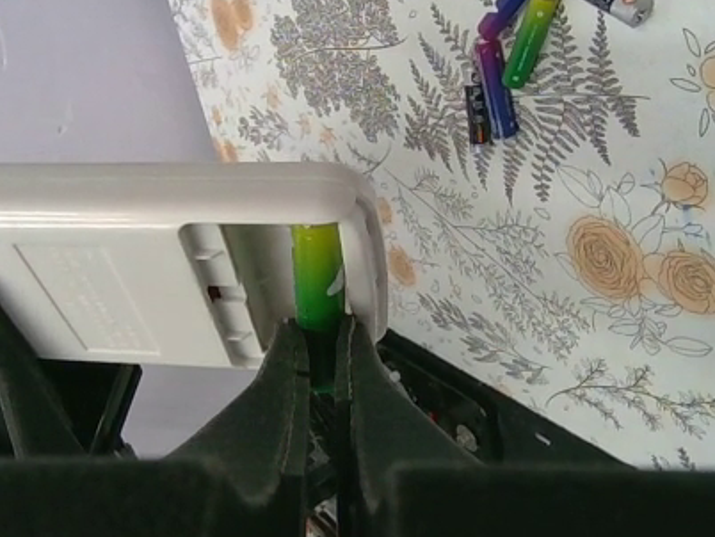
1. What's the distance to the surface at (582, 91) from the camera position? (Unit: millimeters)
274 mm from the camera.
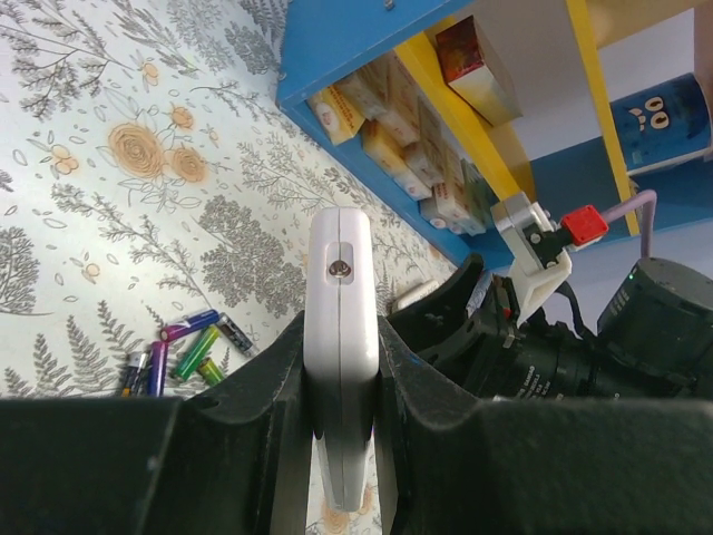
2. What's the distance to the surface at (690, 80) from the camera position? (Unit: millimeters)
555 mm from the camera.
